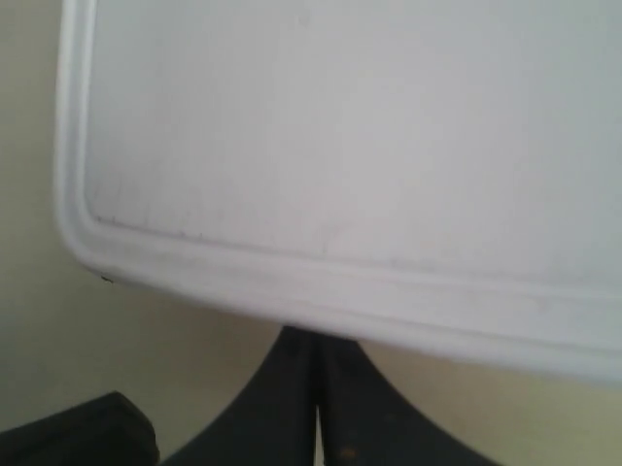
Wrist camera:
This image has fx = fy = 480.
Operator: Is the spot at pixel [107, 307] nearer to the point the photo was taken from than the spot at pixel [298, 386]? Reply YES or NO.
Robot: NO
Operator: depth from camera for the spot at pixel [229, 337]
Roughly is fine.
Robot: about 0.21 metres
Operator: Can you tell me whether the spot at pixel [59, 385] or the spot at pixel [295, 406] is closer to the camera?
Robot: the spot at pixel [295, 406]
Operator: Estimate the real-world distance between the spot at pixel [295, 406] and the spot at pixel [107, 307]. Roughly is fine.
Robot: about 0.21 metres
